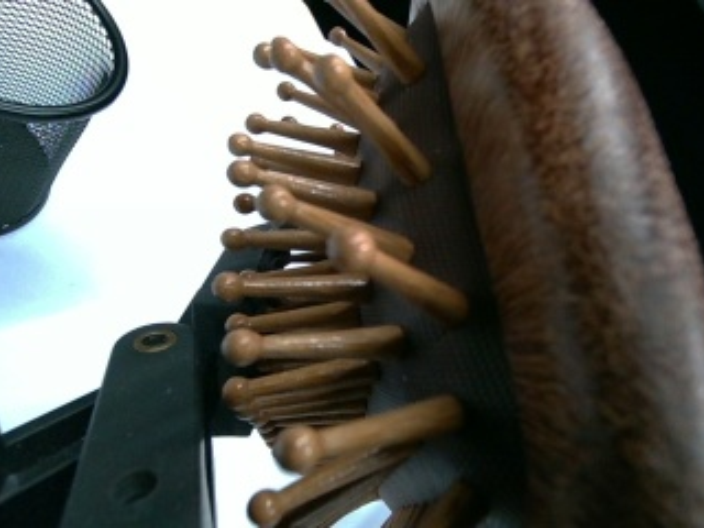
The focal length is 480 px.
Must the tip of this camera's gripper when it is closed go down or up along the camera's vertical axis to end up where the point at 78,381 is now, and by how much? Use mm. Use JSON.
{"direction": "down", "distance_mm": 47}

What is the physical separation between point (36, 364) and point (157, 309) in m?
0.065

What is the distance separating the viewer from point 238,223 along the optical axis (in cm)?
33.3

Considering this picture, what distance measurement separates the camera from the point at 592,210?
48 mm

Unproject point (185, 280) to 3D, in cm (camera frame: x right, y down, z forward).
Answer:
(-9.8, 1.0, 28.4)

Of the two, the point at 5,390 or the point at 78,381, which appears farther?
the point at 78,381

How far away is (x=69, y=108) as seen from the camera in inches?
6.52

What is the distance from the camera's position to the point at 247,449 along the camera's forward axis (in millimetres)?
264

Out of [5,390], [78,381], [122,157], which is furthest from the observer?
[122,157]

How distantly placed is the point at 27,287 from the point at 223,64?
0.251 meters

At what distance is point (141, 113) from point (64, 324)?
0.508ft

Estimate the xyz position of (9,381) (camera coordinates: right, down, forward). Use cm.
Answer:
(-14.5, 5.0, 20.2)

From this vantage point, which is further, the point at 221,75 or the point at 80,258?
the point at 221,75

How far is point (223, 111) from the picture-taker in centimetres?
37.1

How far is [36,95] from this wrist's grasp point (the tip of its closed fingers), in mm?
205

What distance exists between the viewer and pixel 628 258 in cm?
4.6

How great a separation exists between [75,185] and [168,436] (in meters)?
0.244

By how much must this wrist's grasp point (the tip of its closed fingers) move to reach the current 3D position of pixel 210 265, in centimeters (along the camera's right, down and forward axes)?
(-9.9, -0.7, 18.7)

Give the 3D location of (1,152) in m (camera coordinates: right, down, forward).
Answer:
(-0.127, -0.040, 0.172)

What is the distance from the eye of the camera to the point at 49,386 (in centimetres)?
21.1

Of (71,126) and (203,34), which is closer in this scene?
(71,126)

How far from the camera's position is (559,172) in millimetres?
50

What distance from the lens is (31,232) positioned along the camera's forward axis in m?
0.234

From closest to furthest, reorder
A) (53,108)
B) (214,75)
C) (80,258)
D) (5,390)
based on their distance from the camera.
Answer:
(53,108) < (5,390) < (80,258) < (214,75)

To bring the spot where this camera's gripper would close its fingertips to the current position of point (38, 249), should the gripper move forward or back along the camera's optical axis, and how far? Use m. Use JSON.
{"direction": "forward", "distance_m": 0.119}

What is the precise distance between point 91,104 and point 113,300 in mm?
112

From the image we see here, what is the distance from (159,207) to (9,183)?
0.336 ft
